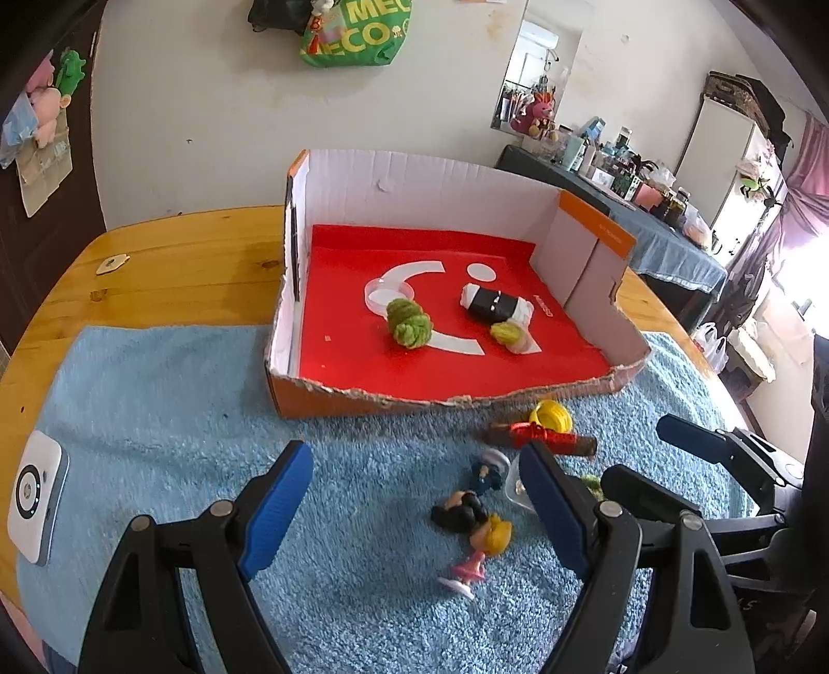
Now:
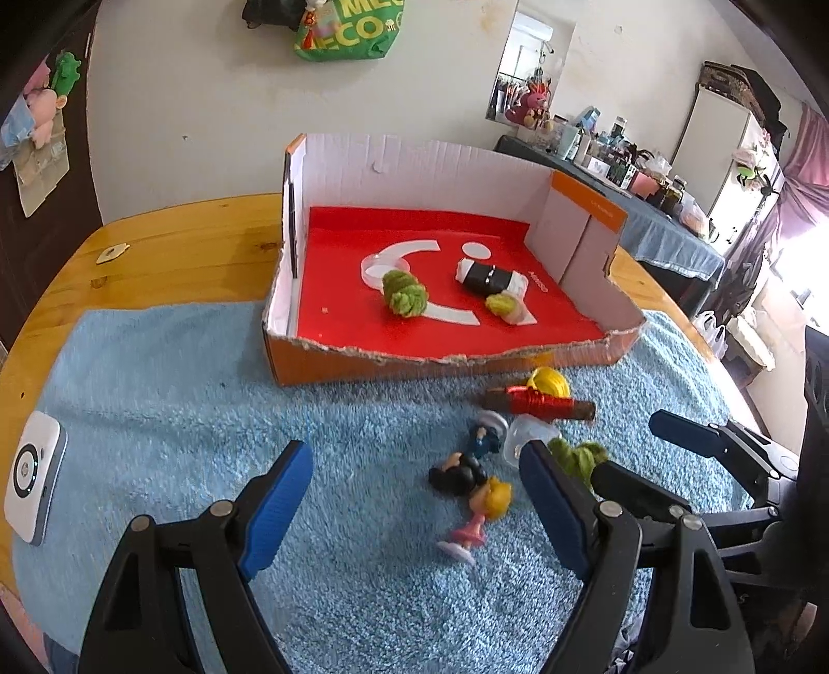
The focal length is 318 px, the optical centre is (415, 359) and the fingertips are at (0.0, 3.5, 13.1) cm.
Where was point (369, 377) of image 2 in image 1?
[373, 413]
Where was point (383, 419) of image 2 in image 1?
[386, 457]
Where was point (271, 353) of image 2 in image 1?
[273, 390]
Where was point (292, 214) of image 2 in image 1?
[295, 237]
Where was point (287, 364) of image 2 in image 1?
[290, 400]
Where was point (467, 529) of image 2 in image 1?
[467, 566]
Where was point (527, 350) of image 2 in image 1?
[532, 390]
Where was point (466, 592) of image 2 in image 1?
[465, 623]
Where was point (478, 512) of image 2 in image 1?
[478, 549]
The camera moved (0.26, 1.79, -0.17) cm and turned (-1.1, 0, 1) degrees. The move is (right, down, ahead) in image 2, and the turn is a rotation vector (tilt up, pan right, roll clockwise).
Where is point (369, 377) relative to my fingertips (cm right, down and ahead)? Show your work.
Same point in image 1: (373, 413)
Lens distortion: small
Without the rotation = (373, 413) rotated by (1.1, 0, -1) degrees = (374, 407)
Parallax in y = 407 - 377 = 30 px
Pixels from centre = 407 - 359 = 48 px
Depth = (focal length · move down - pixels from centre · move ahead) / parallax = (318 · 1.79 - 48 · (-0.17)) / 30 = (569.22 - (-8.16)) / 30 = 577.38 / 30 = 19.2 cm
Right of the camera = (x - centre x) · depth / focal length = (369 - 415) · 19.2 / 318 = -2.8 cm
Down from the camera = (y - centre y) · depth / focal length = (377 - 359) · 19.2 / 318 = 1.1 cm
From the fingertips = (right, down, depth) - fingertips = (-2.8, 1.1, 19.2) - (0.0, 3.5, 13.1) = (-2.8, -2.4, 6.1) cm
Is that point where the fingertips would close? no
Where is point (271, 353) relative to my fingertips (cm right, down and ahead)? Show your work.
Same point in image 1: (273, 390)
Lens distortion: too large to triangulate
Depth ≈ 15.8 cm
Right of the camera ≈ -7.7 cm
Down from the camera ≈ -0.3 cm
From the fingertips = (right, down, depth) - fingertips = (-7.7, -0.3, 15.8) - (0.0, 3.5, 13.1) = (-7.7, -3.8, 2.7) cm
Is that point where the fingertips would close? no
